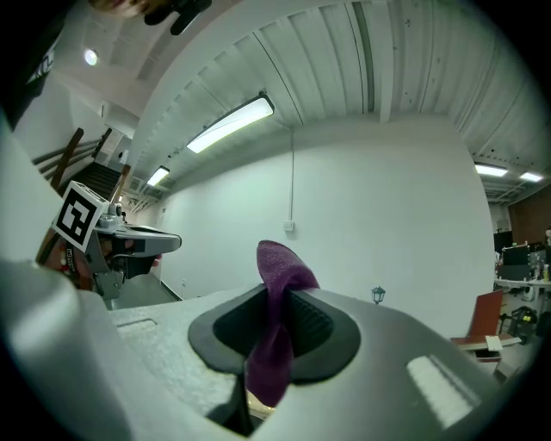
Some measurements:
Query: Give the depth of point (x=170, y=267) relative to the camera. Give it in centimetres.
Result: 200.8 centimetres
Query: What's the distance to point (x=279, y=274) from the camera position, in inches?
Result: 3.8 inches
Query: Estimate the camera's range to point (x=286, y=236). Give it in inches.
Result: 42.3 inches
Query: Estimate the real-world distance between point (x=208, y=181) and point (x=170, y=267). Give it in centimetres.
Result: 179.4 centimetres
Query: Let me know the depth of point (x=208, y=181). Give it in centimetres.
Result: 187.1 centimetres
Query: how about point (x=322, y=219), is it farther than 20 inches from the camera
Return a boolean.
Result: true
